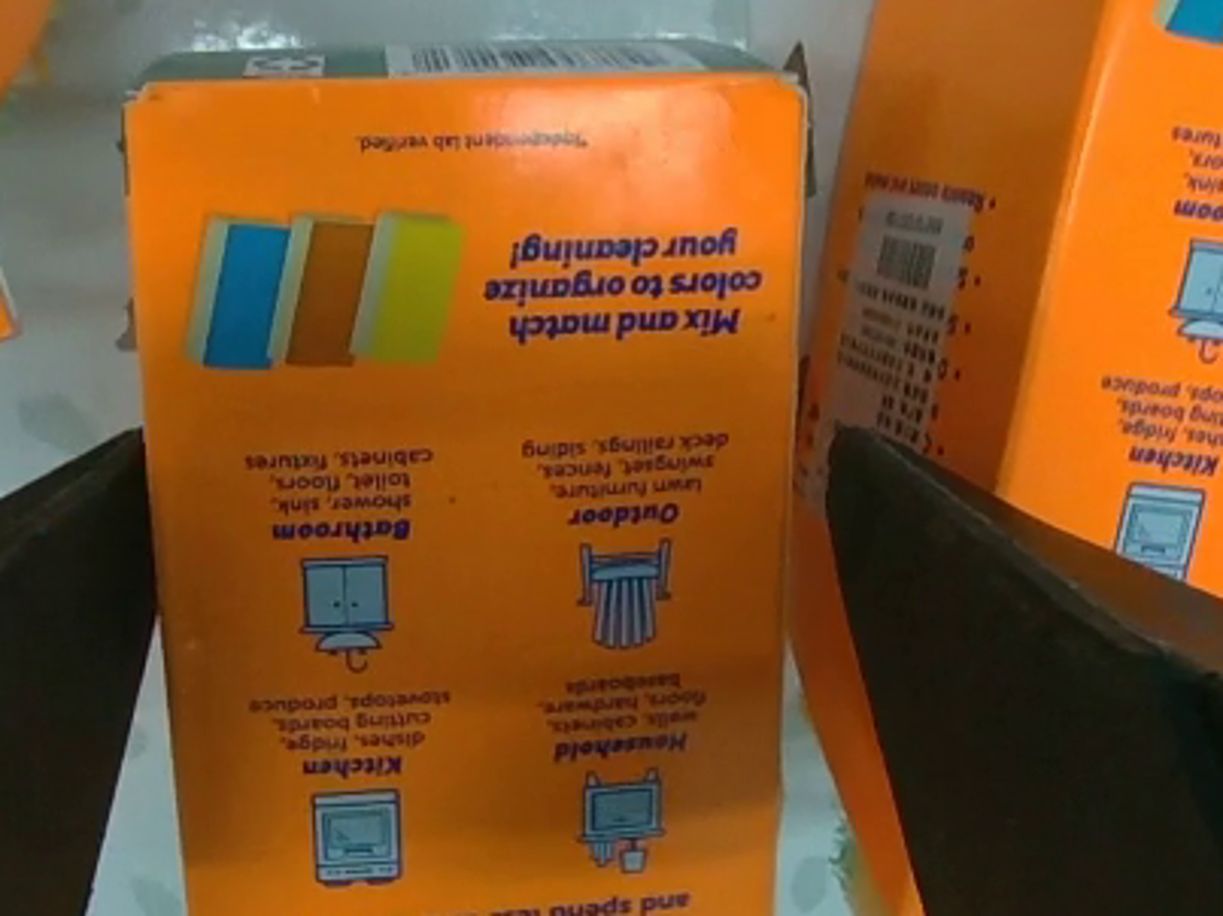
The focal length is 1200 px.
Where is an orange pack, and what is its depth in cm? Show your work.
Pixel: (468, 344)
Edges: (159, 533), (781, 533)
Size in pixels = 781 - 159 = 622 px
True size ~ 6.7 cm
Depth = focal length * true size / size in pixels = 1200 * 6.7 / 622 = 12.9 cm
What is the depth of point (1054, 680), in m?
0.088
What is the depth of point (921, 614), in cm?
11.6
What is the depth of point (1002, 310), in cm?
14.0
